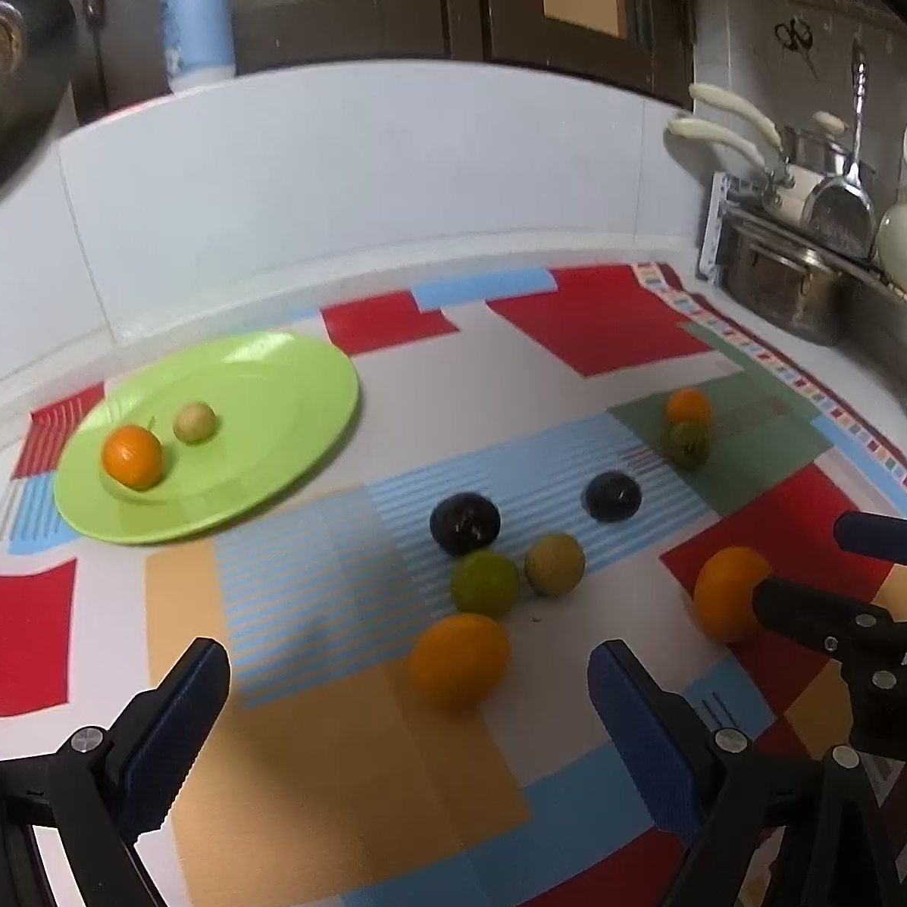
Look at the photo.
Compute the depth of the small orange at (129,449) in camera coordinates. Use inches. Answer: 8.9
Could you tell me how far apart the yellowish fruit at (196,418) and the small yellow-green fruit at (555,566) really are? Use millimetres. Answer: 220
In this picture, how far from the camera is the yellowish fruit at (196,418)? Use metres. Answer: 0.260
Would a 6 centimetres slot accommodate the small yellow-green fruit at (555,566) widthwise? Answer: Yes
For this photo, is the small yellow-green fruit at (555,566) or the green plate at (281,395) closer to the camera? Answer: small yellow-green fruit
